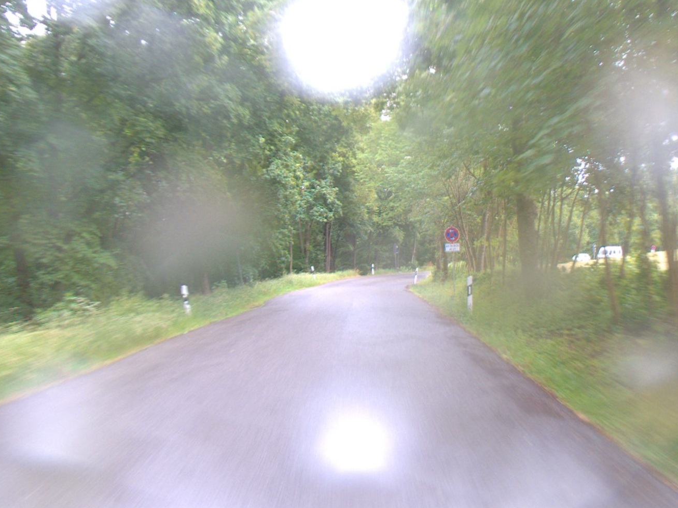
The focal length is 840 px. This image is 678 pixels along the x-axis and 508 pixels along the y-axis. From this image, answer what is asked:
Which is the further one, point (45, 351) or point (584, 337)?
point (584, 337)

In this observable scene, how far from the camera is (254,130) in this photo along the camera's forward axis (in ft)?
98.7

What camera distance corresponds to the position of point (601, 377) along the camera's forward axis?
10881 millimetres

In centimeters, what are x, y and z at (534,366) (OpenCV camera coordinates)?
(279, 153, 1190)

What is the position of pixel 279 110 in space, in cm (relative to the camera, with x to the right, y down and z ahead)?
(-218, -505, 3096)

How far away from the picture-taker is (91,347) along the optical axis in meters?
13.5

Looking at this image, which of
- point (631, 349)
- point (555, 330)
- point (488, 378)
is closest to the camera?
point (488, 378)

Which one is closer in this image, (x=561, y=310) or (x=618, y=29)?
(x=618, y=29)

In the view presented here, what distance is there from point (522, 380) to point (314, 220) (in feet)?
219

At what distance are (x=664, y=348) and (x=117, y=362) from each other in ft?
27.7

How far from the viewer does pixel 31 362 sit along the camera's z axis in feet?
35.6

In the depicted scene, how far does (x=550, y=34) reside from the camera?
9546 mm

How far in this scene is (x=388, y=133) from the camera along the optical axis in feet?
169

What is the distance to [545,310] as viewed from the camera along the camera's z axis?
19.1 meters

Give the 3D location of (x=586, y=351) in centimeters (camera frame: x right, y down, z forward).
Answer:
(396, 148, 1333)

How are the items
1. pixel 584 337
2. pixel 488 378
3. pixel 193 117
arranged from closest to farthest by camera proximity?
pixel 488 378, pixel 584 337, pixel 193 117

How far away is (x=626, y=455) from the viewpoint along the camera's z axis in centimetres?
654

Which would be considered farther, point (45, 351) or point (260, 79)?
point (260, 79)

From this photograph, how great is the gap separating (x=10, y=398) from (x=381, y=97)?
11.2 meters

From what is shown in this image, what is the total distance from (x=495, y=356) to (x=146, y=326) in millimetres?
6642

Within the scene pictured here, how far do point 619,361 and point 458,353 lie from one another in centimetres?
239

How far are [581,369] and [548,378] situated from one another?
202 centimetres

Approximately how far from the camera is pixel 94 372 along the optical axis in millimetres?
12437
